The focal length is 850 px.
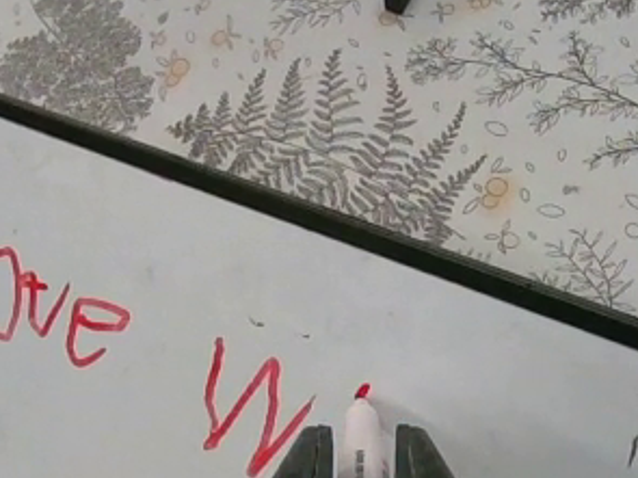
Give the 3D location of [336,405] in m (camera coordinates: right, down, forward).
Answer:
(0.004, 0.040, 0.200)

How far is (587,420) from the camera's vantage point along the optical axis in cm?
17.1

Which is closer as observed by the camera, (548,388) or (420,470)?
(420,470)

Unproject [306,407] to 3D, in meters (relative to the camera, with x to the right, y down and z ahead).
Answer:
(-0.003, 0.041, 0.204)

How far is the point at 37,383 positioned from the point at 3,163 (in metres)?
0.063

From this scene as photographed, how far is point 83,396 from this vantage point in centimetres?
23.9

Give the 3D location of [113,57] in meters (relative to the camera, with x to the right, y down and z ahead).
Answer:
(-0.105, -0.092, 0.457)

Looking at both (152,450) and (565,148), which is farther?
(565,148)

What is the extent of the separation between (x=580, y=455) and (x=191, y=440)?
102 mm

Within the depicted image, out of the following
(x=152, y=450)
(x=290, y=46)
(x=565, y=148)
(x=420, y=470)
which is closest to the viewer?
(x=420, y=470)

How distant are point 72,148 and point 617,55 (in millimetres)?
216

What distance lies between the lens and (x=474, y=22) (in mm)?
372

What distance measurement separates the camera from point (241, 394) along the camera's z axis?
21.2 centimetres

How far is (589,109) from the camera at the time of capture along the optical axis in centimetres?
33.1

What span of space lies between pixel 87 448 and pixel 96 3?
1.015 ft

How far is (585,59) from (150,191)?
0.202m

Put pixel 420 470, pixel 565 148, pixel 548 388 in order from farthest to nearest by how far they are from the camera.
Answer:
pixel 565 148 → pixel 548 388 → pixel 420 470

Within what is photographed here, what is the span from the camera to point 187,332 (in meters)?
0.218

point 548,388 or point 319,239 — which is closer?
point 548,388

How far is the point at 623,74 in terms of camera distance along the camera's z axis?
1.088ft

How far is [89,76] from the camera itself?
45.9 centimetres

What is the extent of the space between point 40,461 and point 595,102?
0.238 m

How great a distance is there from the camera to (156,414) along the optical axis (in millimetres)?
227
